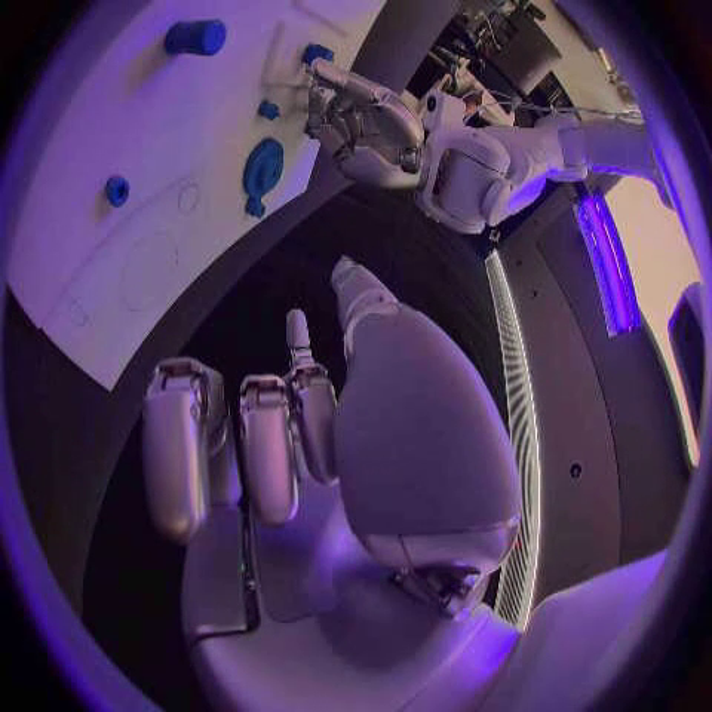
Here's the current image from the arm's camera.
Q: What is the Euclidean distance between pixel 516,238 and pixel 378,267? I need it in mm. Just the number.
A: 2400
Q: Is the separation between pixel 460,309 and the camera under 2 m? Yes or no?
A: yes
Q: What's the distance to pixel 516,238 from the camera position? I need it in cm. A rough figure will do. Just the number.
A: 195
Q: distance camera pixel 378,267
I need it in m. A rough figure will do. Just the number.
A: 1.10
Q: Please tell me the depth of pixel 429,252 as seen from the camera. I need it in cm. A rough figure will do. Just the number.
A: 147
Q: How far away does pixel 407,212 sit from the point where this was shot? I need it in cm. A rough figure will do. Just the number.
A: 156
